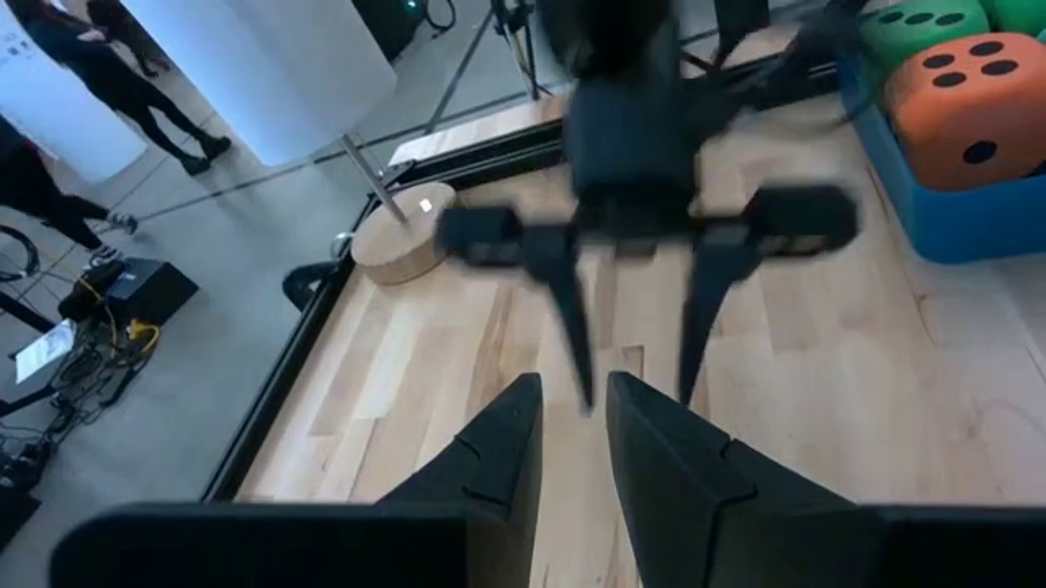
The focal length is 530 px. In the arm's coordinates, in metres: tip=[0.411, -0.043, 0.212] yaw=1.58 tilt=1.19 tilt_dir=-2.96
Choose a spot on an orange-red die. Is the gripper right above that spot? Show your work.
Orange-red die: pixel (973, 106)
Going straight down, the gripper lands: below the picture
Gap right in the picture: about 0.226 m
Gap up in the picture: about 0.254 m
Picture right, in the arm's axes = (cos(yaw), sin(yaw)) = (cos(1.58), sin(1.58)) = (-0.009, 1.000)
Picture up, in the arm's axes = (-sin(yaw), cos(yaw)) = (-1.000, -0.009)
Move = gap right * picture right + gap up * picture up = 0.226 * (-0.009, 1.000) + 0.254 * (-1.000, -0.009) = (-0.256, 0.224) m
New position = tip + move = (0.411, -0.043) + (-0.256, 0.224) = (0.155, 0.181) m
Length of the move = sqrt((-0.256)^2 + 0.224^2) = 0.340 m
Lined up (within 0.02 m)? 0.340 >= 0.02, so no
